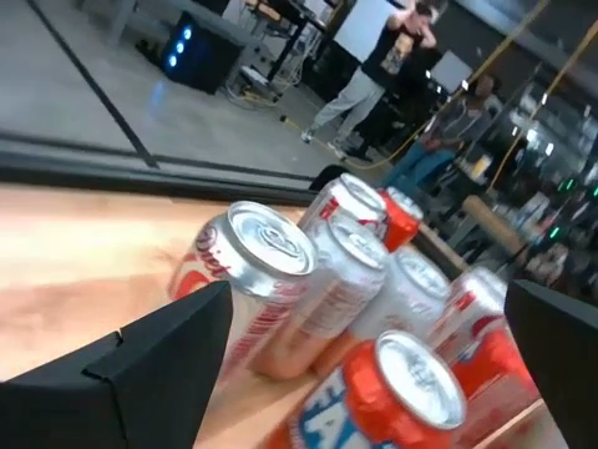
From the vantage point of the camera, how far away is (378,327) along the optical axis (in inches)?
12.05

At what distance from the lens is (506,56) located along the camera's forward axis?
10.884 ft

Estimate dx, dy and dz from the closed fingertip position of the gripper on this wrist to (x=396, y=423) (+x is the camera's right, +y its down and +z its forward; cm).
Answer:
(2.5, 7.0, 7.1)

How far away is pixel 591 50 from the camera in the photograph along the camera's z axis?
3.05 meters

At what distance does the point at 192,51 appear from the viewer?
9.580 ft

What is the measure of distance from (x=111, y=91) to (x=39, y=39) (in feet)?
1.84

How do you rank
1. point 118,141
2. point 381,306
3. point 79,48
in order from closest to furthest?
point 381,306 → point 118,141 → point 79,48

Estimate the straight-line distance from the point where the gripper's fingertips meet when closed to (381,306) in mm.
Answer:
203

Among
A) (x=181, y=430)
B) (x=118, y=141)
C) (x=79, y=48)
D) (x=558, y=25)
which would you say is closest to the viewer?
(x=181, y=430)

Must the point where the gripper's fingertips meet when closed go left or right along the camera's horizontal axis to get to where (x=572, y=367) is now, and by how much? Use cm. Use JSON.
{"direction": "right", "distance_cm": 3.6}

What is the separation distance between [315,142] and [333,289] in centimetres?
356.4

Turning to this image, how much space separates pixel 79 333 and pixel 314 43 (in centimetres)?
393.8

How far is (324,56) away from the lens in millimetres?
3766

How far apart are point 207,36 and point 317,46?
1.27 m

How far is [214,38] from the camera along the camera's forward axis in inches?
115.03

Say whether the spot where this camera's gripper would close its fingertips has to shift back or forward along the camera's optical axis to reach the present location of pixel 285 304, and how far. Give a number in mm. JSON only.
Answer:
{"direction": "forward", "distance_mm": 112}

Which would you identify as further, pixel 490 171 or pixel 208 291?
pixel 490 171

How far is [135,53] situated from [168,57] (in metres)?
0.37

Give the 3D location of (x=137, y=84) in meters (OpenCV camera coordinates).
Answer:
(-1.018, -0.891, 2.656)

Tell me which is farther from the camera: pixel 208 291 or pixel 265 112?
pixel 265 112

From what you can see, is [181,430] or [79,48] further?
[79,48]

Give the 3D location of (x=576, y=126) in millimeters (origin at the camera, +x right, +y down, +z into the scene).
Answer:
(2263, -800, 3093)

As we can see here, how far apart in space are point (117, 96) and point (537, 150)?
3118 mm

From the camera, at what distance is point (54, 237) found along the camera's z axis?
0.28 metres

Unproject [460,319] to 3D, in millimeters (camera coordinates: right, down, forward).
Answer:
(170, 100, 409)

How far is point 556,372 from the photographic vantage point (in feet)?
0.27

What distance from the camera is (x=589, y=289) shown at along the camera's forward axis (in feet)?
1.62
